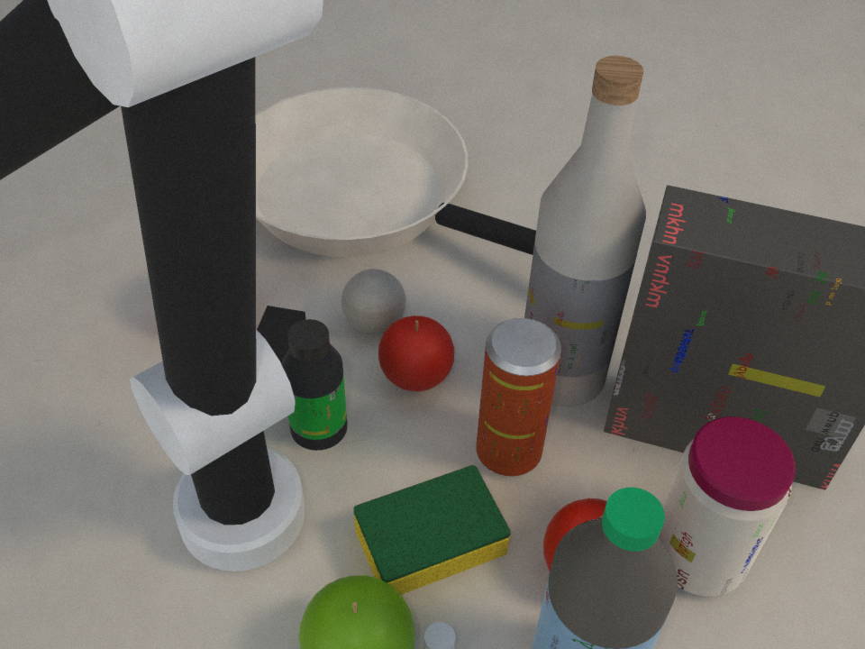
measured depth of the sponge at pixel (432, 530):
680 millimetres
depth reading for the jar at pixel (725, 503):
599 millimetres
the can at pixel (516, 395) camera distance:
669 millimetres
